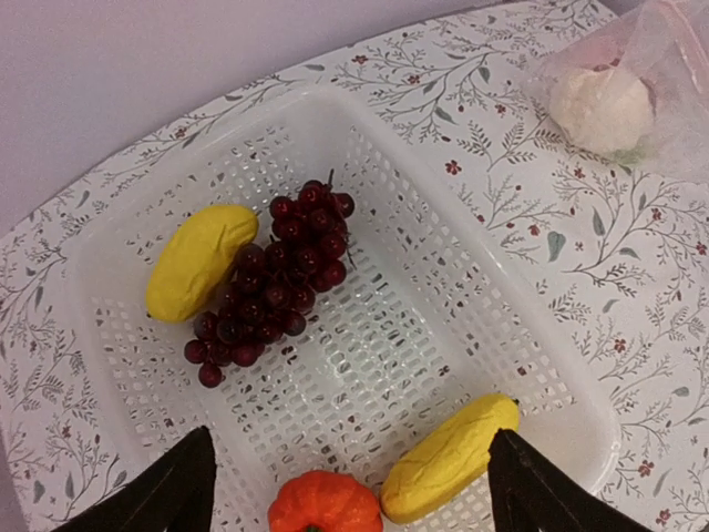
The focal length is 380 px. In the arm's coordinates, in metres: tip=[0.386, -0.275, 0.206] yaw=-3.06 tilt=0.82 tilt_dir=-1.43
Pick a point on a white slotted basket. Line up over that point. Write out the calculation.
White slotted basket: at (434, 326)
Where the gripper would land: (370, 420)
Gap right in the image ≈ 0.054 m
Gap up in the image ≈ 0.075 m
Image right, in the arm's axes = (cos(yaw), sin(yaw)) = (cos(-3.06), sin(-3.06)) = (-0.997, -0.082)
Image up, in the arm's axes = (-sin(yaw), cos(yaw)) = (0.082, -0.997)
Move = gap right × image right + gap up × image up = 0.054 × (-0.997, -0.082) + 0.075 × (0.082, -0.997) = (-0.048, -0.079) m
Target = tip + move = (0.386, -0.275) + (-0.048, -0.079) = (0.338, -0.354) m
Length of the move = √((-0.048)² + (-0.079)²) = 0.092 m
Lined up before the move (within 0.02 m)? 0.092 ≥ 0.02, so no
